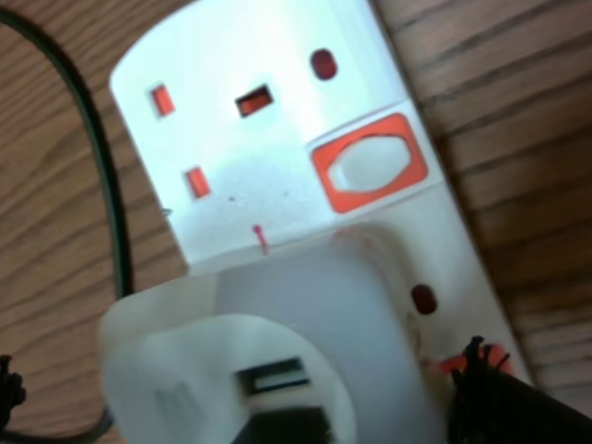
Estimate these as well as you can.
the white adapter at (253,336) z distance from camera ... 7.9cm
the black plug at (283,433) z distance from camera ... 7.4cm
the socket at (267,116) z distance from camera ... 10.5cm
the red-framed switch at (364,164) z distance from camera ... 10.2cm
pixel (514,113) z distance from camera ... 11.4cm
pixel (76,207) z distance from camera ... 15.9cm
